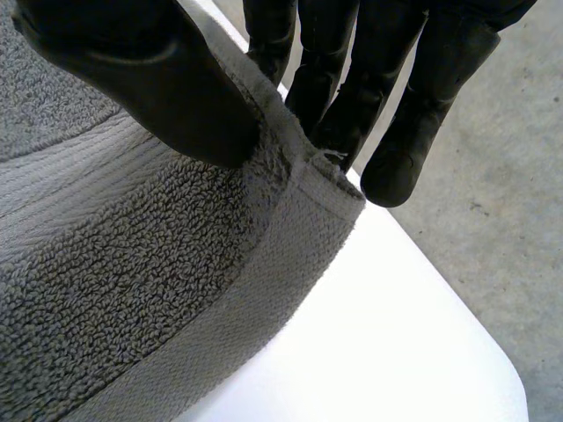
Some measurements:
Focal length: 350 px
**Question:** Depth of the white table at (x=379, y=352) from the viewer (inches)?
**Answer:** 15.0 inches

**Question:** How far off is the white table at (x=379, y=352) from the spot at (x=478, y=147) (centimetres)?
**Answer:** 31.8 centimetres

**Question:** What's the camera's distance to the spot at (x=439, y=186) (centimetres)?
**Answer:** 52.5 centimetres

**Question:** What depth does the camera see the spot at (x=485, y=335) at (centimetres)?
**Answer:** 51.3 centimetres

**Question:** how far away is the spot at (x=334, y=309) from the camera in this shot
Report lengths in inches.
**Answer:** 15.0 inches

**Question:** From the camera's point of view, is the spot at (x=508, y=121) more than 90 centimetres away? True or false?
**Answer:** false

